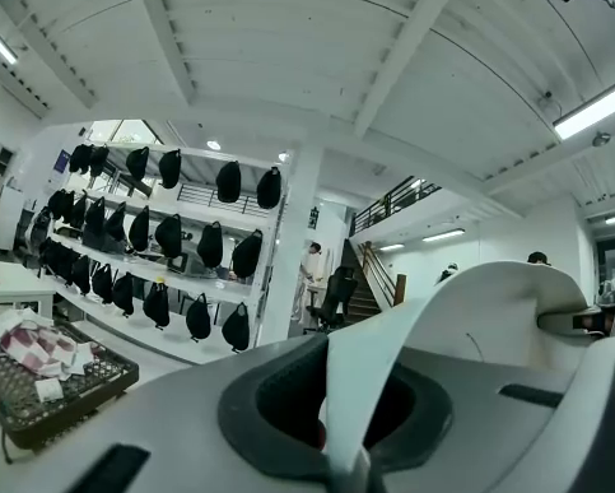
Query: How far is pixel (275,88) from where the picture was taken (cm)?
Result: Close to 155.6 centimeters.
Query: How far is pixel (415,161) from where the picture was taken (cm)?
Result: Close to 187.1 centimeters.
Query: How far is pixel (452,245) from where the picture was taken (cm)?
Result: Close to 377.4 centimeters.
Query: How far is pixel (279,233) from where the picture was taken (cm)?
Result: Close to 159.7 centimeters.
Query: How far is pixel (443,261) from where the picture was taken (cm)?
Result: Close to 396.1 centimeters.
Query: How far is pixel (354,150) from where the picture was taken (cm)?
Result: Close to 191.5 centimeters.
